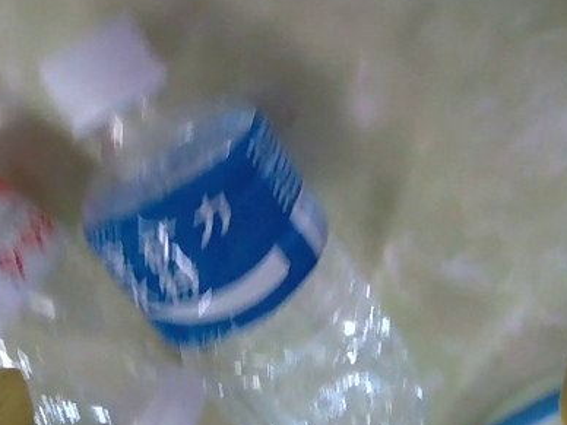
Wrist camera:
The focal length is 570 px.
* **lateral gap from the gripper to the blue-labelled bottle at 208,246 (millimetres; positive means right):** -22
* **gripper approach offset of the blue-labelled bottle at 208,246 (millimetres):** 56
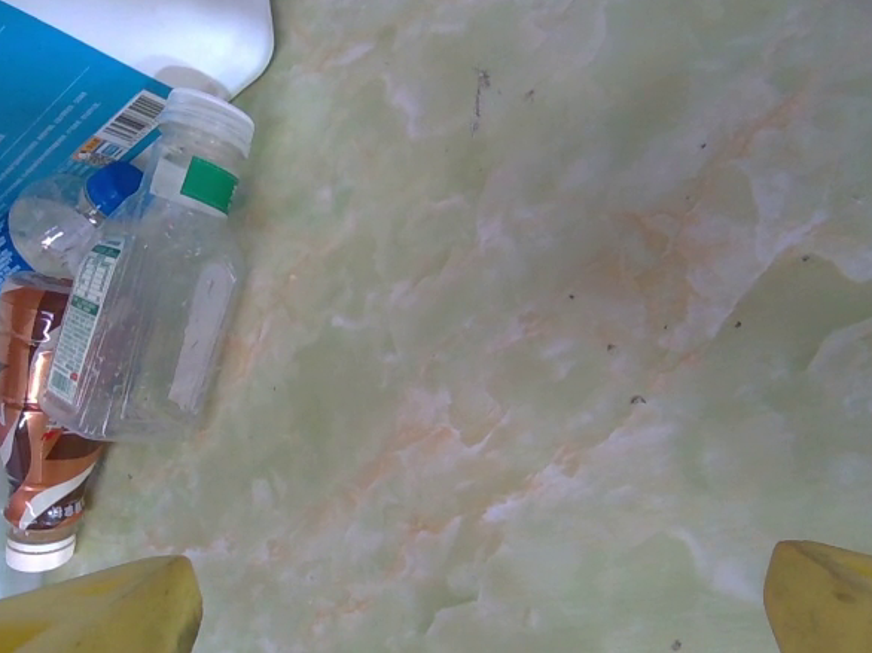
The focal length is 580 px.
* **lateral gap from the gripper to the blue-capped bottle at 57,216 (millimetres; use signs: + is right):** -234
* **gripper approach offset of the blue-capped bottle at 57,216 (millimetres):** 254
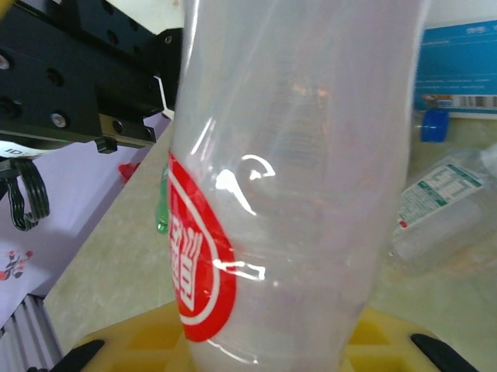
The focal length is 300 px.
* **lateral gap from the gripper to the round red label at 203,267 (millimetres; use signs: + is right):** -11
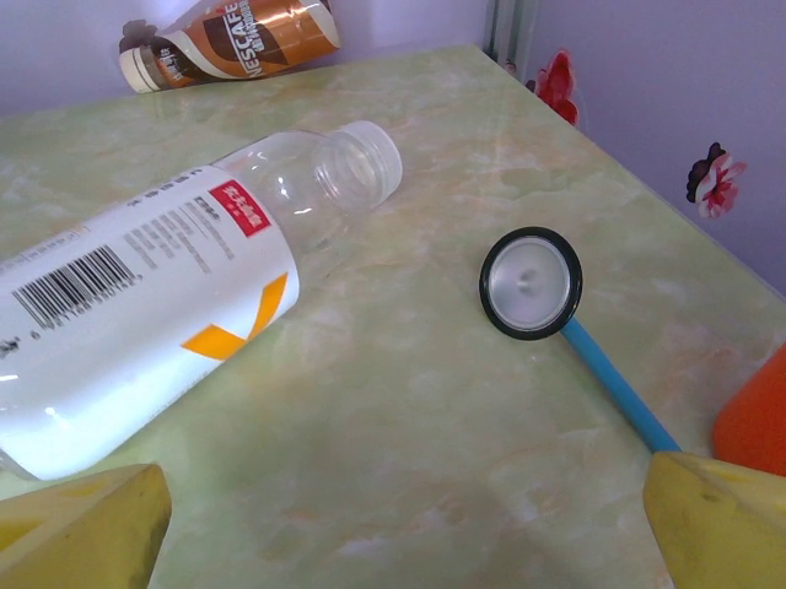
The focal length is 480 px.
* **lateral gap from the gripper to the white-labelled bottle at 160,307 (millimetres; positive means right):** -75
